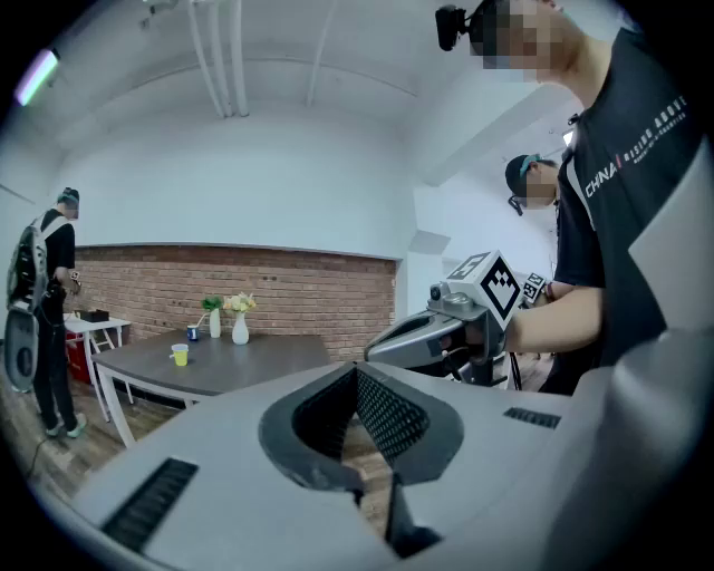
**Which one's further back, pixel x=319, y=319 or pixel x=455, y=288? Answer in a sentence.**
My answer is pixel x=319, y=319.

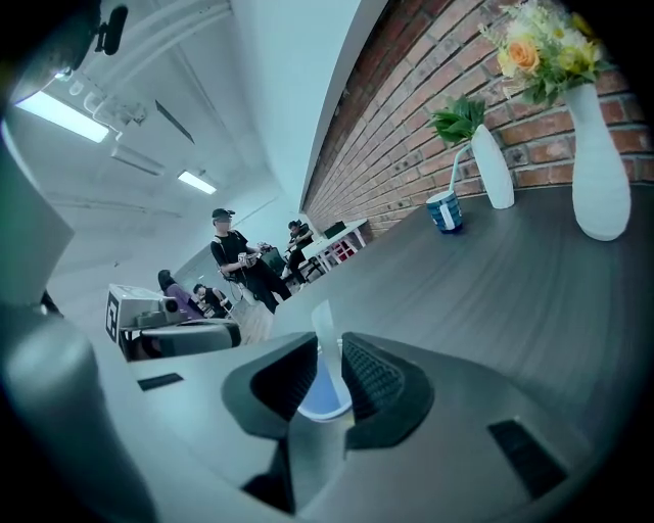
**Which one's further back, pixel x=432, y=310 or pixel x=266, y=186? Answer in a sentence.**
My answer is pixel x=266, y=186.

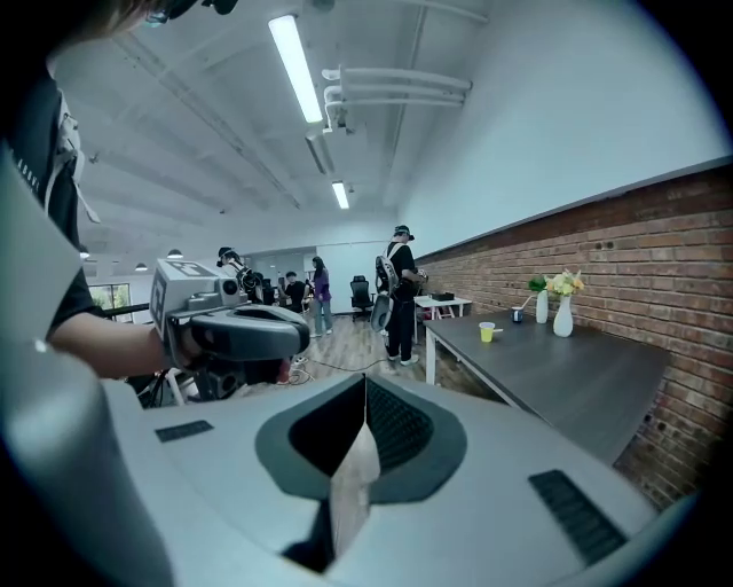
**Which one's further back, pixel x=397, y=148 or pixel x=418, y=198? Answer in a sentence.**
My answer is pixel x=418, y=198.

